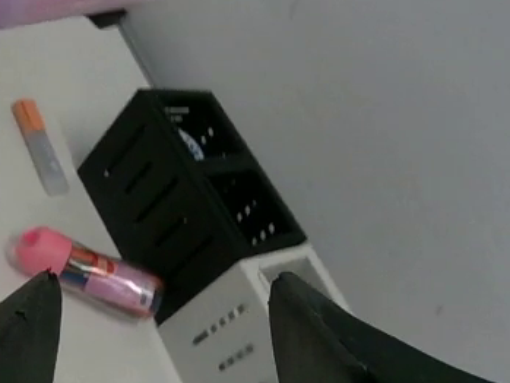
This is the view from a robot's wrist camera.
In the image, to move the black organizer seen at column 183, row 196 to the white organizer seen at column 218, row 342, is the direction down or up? Down
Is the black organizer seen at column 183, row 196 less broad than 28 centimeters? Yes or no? Yes
